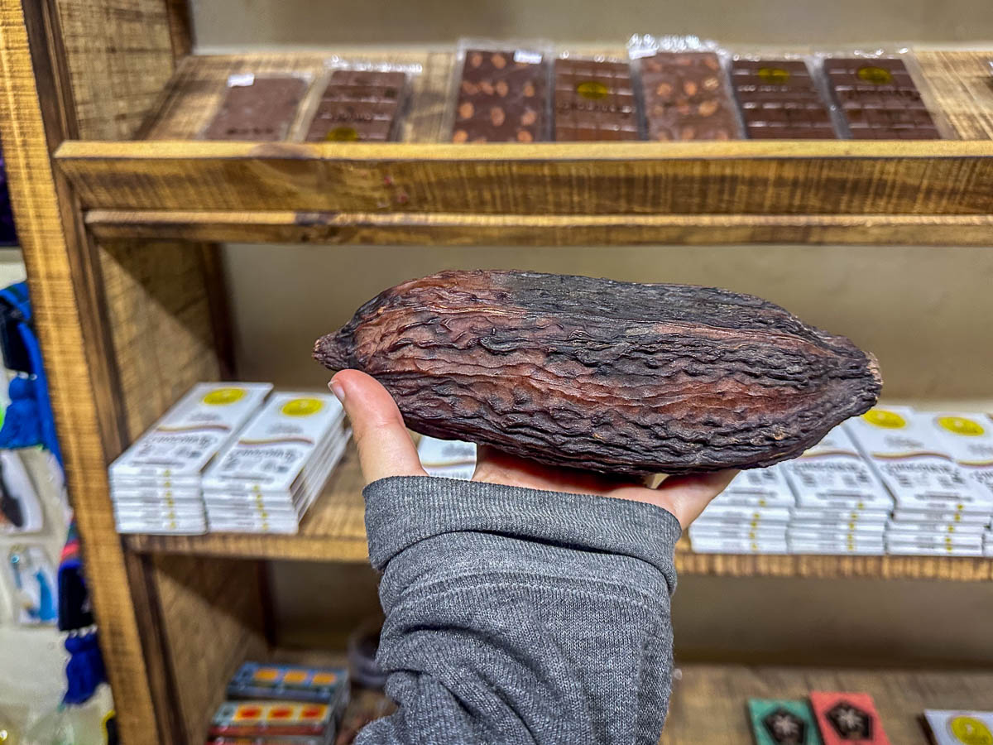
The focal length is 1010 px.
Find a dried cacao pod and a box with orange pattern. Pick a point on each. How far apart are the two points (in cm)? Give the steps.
Dried cacao pod: pixel (604, 371), depth ≈ 35.5 cm
Box with orange pattern: pixel (291, 684), depth ≈ 58.7 cm
Offset in the image plane ≈ 24.1 cm
Depth offset = 58.7 - 35.5 = 23.2 cm
Distance = √(offset in the image plane² + depth offset²) = √(24.1² + 23.2²) = 33.5 cm
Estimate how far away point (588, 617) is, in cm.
32.2
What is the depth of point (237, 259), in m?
0.57
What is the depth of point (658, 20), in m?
0.51
